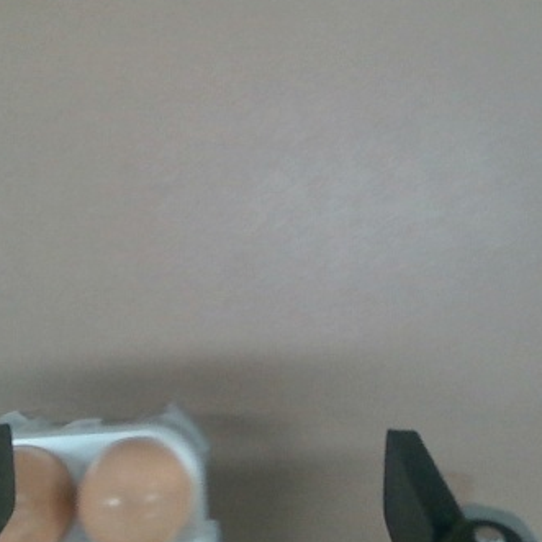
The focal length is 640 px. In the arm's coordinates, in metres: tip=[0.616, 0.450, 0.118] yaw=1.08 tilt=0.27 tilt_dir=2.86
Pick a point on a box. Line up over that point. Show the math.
Box: pixel (185, 438)
Spot straight below the gripper: (236, 386)
Error right in the picture ≈ -0.020 m
Error up in the picture ≈ -0.018 m
Picture right, in the arm's axes = (cos(yaw), sin(yaw)) = (cos(1.08), sin(1.08)) = (0.471, 0.882)
Picture up, in the arm's axes = (-sin(yaw), cos(yaw)) = (-0.882, 0.471)
Move = error right * picture right + error up * picture up = -0.020 * (0.471, 0.882) + (-0.018) * (-0.882, 0.471) = (0.006, -0.026) m
New position = tip + move = (0.616, 0.450) + (0.006, -0.026) = (0.622, 0.424) m
Distance to move = sqrt(0.006^2 + (-0.026)^2) = 0.027 m
Lined up before the move (within 0.02 m)? 0.027 >= 0.02, so no
